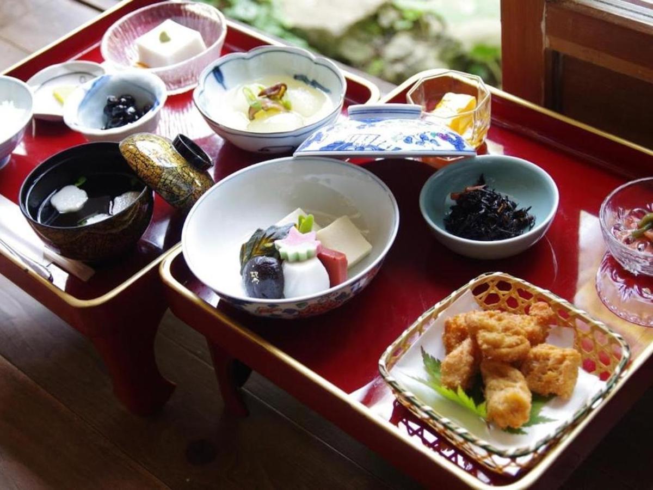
Q1. What's the celadon green bowl at (x=503, y=182)'s width? Roughly is fine.
A1. Close to 11 centimetres.

Q2. Give me the width of the bamboo woven basket, please. Roughly is fine.
A2. Looks like 16 centimetres.

Q3. Tell me the distance from the camera to the gold patterned bowl lid. Roughly is fine.
A3. 93 centimetres or so.

Q4. 8.3 centimetres wide hole, the white floral rimmed bowl at (x=271, y=206) pass or not
Return a boolean.
A4. false

